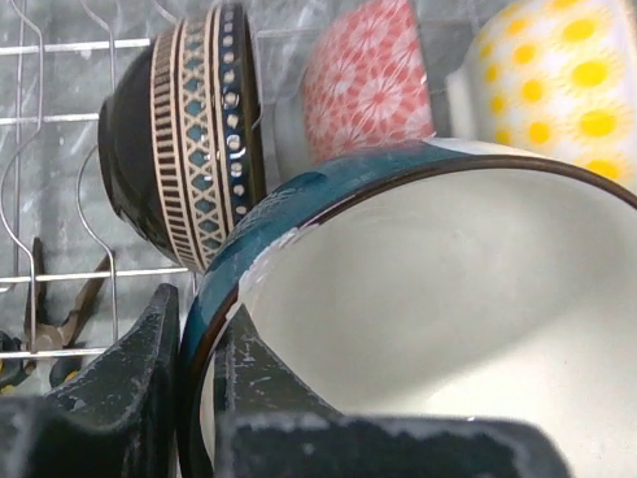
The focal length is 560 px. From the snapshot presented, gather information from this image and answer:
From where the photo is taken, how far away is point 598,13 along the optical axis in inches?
7.59

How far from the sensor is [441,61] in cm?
35.3

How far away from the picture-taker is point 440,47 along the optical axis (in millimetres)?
355

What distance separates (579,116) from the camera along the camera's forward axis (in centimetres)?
19.9

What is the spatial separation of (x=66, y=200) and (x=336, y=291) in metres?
0.213

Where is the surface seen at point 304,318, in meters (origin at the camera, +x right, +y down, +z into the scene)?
(-0.004, 0.022, 0.154)

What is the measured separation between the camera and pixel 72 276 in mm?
291

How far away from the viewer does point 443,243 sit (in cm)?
15.9

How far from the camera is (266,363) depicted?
0.307ft

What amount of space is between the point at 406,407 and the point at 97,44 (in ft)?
0.923

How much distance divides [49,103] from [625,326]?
1.016 ft

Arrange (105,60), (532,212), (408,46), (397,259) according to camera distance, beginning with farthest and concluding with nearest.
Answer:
(105,60)
(408,46)
(397,259)
(532,212)

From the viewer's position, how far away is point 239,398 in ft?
0.253

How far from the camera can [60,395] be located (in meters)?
0.074

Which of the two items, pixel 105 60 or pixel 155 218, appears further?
pixel 105 60

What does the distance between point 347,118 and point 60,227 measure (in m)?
0.192

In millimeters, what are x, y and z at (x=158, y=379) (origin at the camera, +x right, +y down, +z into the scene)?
(-25, 22, 86)

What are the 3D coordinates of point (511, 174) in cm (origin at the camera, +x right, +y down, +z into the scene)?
(3.9, -1.3, 12.1)

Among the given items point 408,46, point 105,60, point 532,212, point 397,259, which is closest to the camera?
point 532,212

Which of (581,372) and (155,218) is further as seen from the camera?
(155,218)

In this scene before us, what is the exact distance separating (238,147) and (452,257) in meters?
0.073

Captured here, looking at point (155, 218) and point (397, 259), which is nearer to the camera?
point (397, 259)

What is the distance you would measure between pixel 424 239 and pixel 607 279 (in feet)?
0.140
